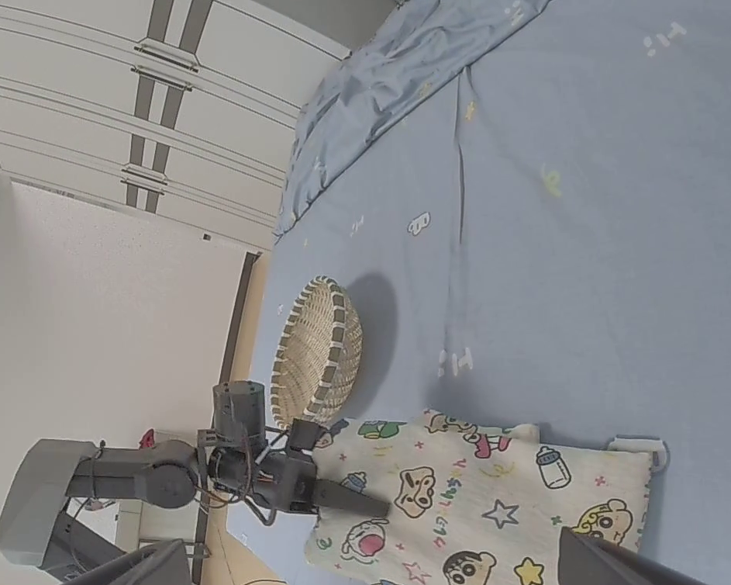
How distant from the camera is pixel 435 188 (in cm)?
61.4

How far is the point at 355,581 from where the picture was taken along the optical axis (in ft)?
1.529

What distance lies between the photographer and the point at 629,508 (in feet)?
0.733

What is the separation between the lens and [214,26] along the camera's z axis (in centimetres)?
115.7

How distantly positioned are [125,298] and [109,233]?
0.627 metres

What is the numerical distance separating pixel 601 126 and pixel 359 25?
121.1 cm

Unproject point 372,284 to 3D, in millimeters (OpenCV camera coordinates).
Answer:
(12, -14, 690)

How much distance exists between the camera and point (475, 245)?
1.621 ft

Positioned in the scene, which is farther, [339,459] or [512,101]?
[512,101]

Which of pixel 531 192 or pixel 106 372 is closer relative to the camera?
pixel 531 192

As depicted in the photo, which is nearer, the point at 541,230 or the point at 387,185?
the point at 541,230

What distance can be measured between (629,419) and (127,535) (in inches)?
131.36

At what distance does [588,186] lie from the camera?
0.372 metres

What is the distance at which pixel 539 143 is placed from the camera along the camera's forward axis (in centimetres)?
44.8

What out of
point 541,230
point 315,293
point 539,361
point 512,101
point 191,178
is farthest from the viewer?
point 191,178

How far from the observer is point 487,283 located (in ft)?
1.494

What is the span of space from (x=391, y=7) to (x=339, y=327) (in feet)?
4.830

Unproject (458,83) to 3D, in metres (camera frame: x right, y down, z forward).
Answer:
(0.158, -0.362, 0.654)

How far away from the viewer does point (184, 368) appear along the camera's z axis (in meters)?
3.302

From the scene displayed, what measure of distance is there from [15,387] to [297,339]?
3275mm

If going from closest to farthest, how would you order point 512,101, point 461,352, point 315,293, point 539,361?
1. point 539,361
2. point 461,352
3. point 512,101
4. point 315,293

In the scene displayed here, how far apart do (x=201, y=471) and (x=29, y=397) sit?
3.422 metres

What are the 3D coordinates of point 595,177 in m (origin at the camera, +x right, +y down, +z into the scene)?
(0.228, -0.120, 0.367)
